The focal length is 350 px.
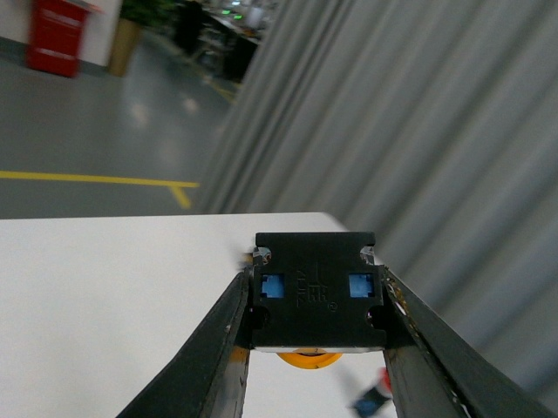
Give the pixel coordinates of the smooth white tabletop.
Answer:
(88,286)

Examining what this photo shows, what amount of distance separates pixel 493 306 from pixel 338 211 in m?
0.47

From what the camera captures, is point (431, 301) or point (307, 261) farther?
point (431, 301)

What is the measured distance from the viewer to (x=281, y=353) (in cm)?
9.9

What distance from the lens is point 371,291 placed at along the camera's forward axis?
8.9 centimetres

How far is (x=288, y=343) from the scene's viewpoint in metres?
0.09

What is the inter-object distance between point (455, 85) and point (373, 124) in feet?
0.72

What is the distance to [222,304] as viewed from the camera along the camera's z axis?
0.264ft

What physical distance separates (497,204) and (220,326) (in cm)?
89.2

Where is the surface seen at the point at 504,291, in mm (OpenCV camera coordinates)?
(516, 177, 788)

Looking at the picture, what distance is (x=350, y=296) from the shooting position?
88 millimetres

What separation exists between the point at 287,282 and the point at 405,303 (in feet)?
0.10

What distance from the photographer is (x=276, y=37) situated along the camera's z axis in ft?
3.87

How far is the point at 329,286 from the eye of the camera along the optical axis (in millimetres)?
89

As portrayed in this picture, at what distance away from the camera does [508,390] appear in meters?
0.06

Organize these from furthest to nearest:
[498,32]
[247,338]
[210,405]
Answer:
[498,32] > [247,338] > [210,405]

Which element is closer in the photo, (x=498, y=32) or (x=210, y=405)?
(x=210, y=405)

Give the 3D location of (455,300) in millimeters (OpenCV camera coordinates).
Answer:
(450, 221, 880)
